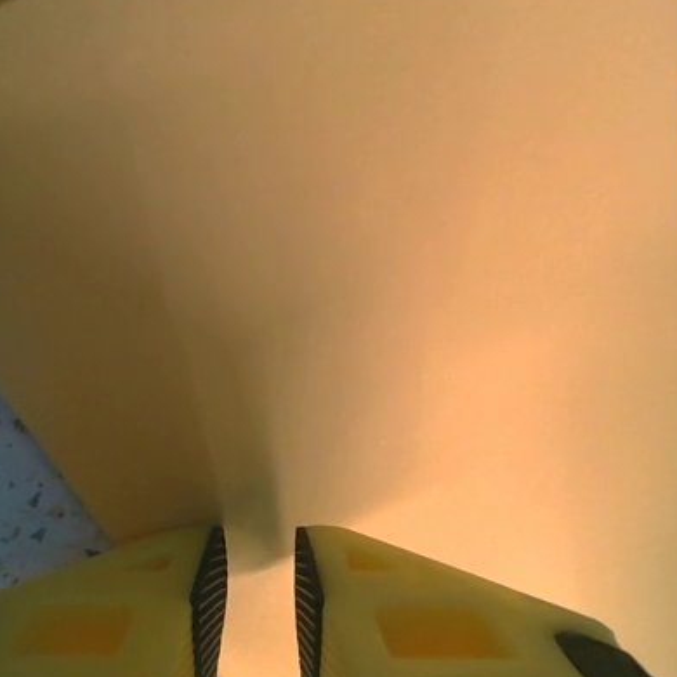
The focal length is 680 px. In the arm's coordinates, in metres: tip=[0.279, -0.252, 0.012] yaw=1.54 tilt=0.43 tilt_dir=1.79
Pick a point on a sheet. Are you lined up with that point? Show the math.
Sheet: at (387, 242)
Where the gripper would land: (253, 551)
Gap right in the picture ~ 0.019 m
Gap up in the picture ~ 0.043 m
Picture right, in the arm's axes = (cos(yaw), sin(yaw)) = (cos(1.54), sin(1.54)) = (0.031, 1.000)
Picture up, in the arm's axes = (-sin(yaw), cos(yaw)) = (-1.000, 0.031)
Move = gap right * picture right + gap up * picture up = 0.019 * (0.031, 1.000) + 0.043 * (-1.000, 0.031) = (-0.042, 0.020) m
Target = tip + move = (0.279, -0.252) + (-0.042, 0.020) = (0.237, -0.232) m
Distance to move = sqrt((-0.042)**2 + 0.020**2) = 0.047 m
Lined up (within 0.02 m)? 0.047 >= 0.02, so no
